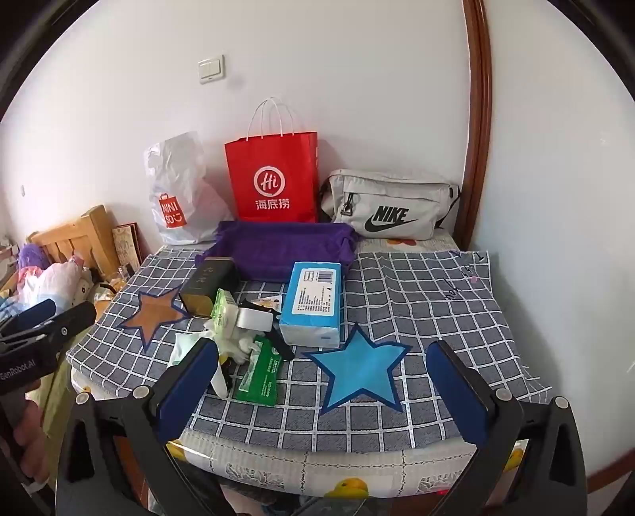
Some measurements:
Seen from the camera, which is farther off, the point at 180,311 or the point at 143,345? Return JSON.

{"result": "point at 180,311"}

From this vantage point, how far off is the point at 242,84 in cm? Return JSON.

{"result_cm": 53.5}

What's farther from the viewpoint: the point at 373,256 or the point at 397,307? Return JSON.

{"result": "point at 373,256"}

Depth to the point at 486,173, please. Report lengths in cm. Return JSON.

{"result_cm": 59.0}

